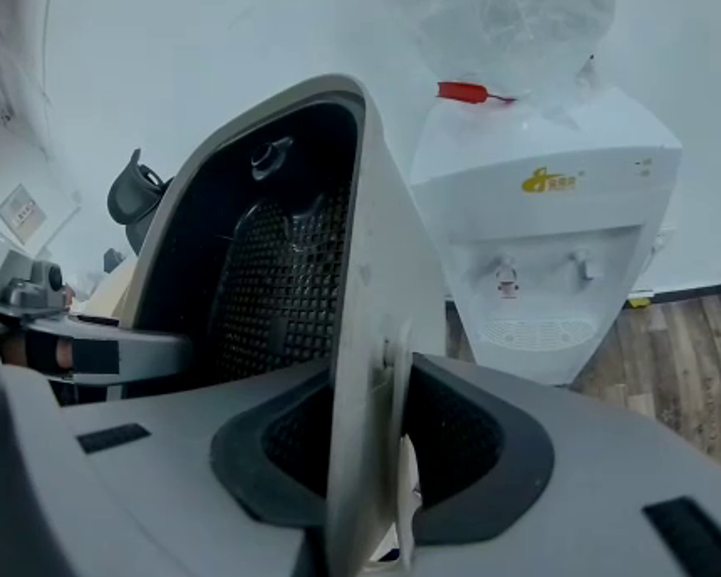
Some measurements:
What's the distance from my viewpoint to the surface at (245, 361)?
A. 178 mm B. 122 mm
A.
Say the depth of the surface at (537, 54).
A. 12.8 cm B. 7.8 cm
A.
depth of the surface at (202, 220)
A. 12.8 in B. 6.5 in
B.
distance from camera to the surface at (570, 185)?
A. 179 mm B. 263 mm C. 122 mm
A.
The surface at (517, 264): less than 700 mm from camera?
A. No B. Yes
B.
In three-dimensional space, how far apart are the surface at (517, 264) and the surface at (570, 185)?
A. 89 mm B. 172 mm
B.
